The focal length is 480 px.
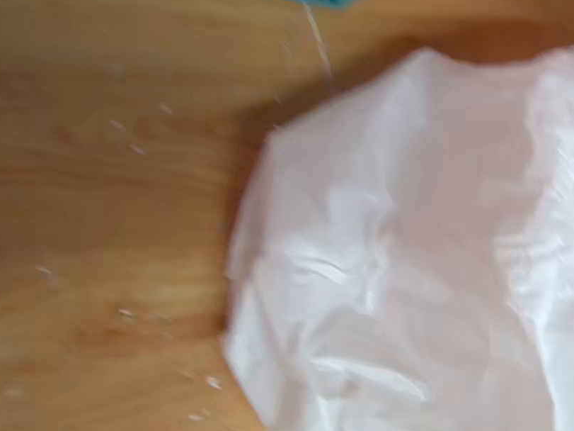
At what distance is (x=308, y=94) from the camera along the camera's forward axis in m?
0.34

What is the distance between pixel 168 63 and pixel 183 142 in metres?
0.05

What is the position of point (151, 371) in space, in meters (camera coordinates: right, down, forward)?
(-0.066, 0.077, 0.283)

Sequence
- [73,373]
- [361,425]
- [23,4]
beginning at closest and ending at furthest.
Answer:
1. [361,425]
2. [73,373]
3. [23,4]

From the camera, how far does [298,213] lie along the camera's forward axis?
282 millimetres

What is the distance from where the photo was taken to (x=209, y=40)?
336 millimetres

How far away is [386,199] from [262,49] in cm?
13.6

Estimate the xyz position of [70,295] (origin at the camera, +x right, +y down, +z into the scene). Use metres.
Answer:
(-0.104, 0.038, 0.287)

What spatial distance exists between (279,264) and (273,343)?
39 mm

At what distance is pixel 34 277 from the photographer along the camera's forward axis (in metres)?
0.29

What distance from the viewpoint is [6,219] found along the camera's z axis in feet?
0.96

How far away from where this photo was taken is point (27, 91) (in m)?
0.31

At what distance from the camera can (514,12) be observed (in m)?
0.40

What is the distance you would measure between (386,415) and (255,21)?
252mm

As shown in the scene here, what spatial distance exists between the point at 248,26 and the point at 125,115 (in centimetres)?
9.6

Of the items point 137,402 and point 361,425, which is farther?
point 137,402

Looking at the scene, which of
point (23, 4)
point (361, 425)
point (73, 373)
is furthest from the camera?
point (23, 4)

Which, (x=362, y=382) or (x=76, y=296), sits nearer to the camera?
(x=362, y=382)

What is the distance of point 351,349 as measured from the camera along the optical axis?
262mm

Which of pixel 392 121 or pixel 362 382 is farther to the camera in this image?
pixel 392 121

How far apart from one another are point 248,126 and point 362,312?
13.4cm

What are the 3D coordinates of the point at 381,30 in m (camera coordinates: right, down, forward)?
(0.073, -0.134, 0.364)

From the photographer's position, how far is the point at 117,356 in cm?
28.3
